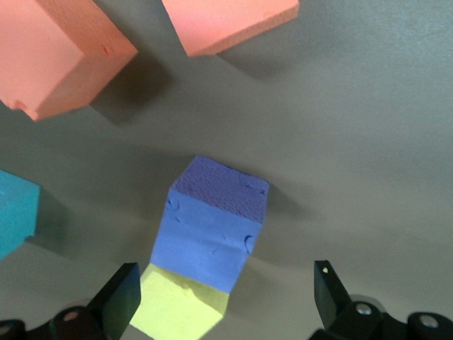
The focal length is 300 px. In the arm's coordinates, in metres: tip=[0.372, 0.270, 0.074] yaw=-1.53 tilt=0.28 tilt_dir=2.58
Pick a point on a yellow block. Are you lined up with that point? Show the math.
Yellow block: pixel (179, 308)
Going straight down, the gripper lands at: (235, 240)
Error right in the image ≈ -0.039 m
Error up in the image ≈ -0.056 m
Image right, in the arm's axes = (cos(yaw), sin(yaw)) = (cos(-1.53), sin(-1.53)) = (0.041, -0.999)
Image up, in the arm's axes = (-sin(yaw), cos(yaw)) = (0.999, 0.041)
Move = error right * image right + error up * image up = -0.039 * (0.041, -0.999) + (-0.056) * (0.999, 0.041) = (-0.058, 0.037) m
Goal = tip + move = (0.372, 0.270) + (-0.058, 0.037) = (0.314, 0.307) m
Length of the move = sqrt((-0.058)^2 + 0.037^2) = 0.069 m
Lined up (within 0.02 m)? 0.069 >= 0.02, so no
